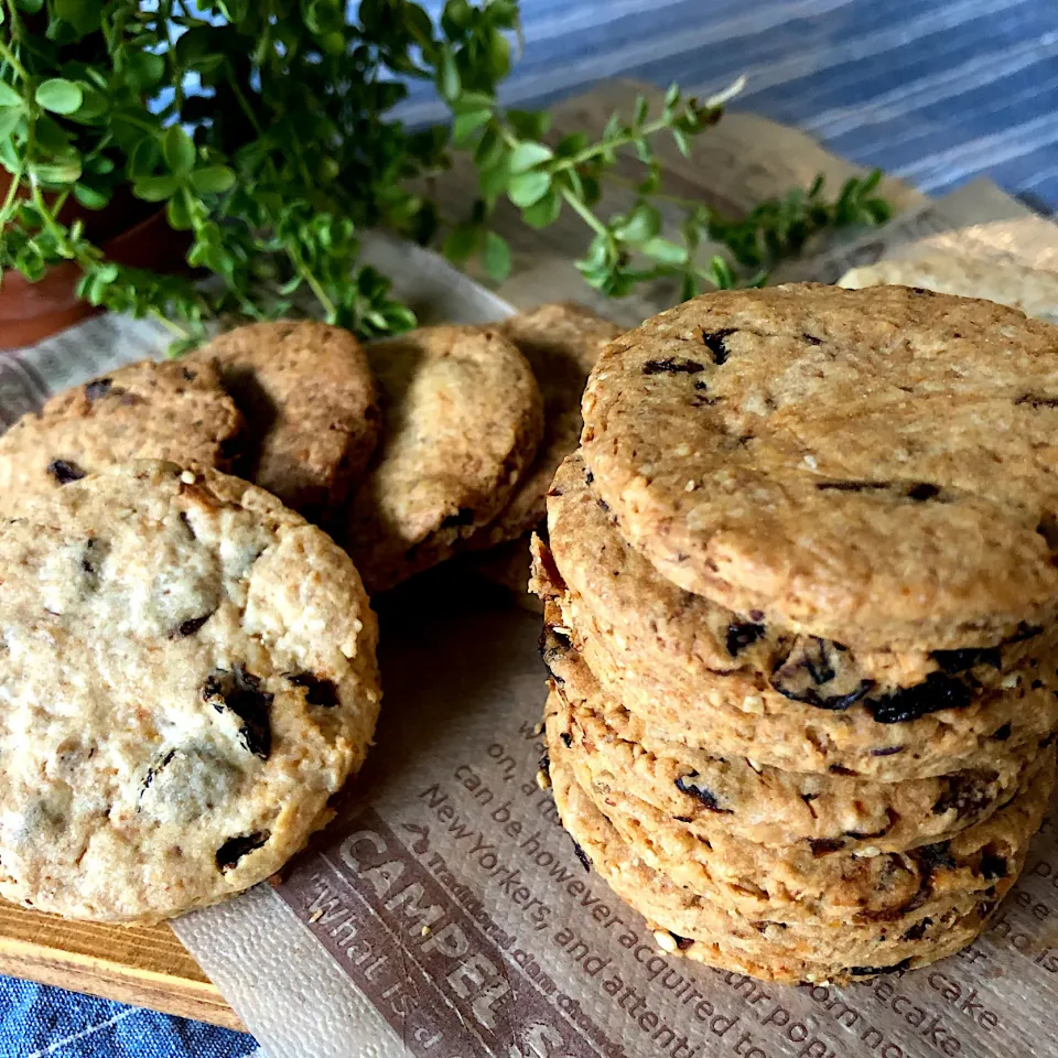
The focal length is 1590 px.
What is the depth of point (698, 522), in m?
0.18
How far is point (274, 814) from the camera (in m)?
0.21
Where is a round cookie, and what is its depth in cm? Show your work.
Pixel: (765, 788)
Edge pixels: (562, 740), (985, 819)
Size in the image = √((985 - 562)² + (819 - 740)²) = 430 px
Real size ≈ 5.2 cm
Distance from the camera = focal length · real size / size in the image = 1590 · 5.2 / 430 = 19.2 cm
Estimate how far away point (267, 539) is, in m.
0.23
